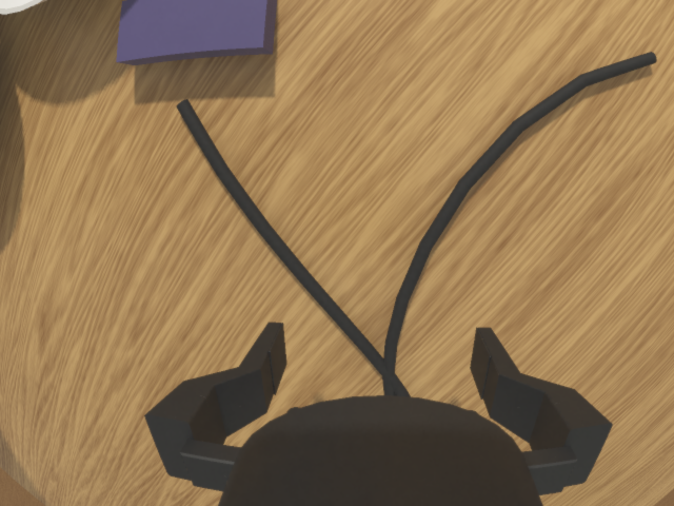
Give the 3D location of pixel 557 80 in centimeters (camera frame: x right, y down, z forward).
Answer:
(10.5, -8.4, 15.5)

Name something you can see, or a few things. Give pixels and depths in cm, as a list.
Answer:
- block (194,30): 14.8 cm

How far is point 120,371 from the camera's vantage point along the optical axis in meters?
0.234

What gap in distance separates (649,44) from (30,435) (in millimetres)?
579

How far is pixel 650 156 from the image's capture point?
0.160 m

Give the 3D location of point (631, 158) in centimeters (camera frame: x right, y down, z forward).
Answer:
(15.4, -5.1, 16.2)

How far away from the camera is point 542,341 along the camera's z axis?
0.199m

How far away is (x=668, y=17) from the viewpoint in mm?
132

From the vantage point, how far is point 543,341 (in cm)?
19.9

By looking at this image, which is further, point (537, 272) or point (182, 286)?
point (182, 286)

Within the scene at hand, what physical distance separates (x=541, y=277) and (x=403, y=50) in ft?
0.442

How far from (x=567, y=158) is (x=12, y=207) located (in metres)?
0.339

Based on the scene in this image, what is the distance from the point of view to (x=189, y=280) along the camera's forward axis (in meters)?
0.206

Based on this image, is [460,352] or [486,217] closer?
[486,217]

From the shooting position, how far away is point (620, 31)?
0.141 meters

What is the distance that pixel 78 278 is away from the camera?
0.702 feet

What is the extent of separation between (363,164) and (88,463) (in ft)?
1.160
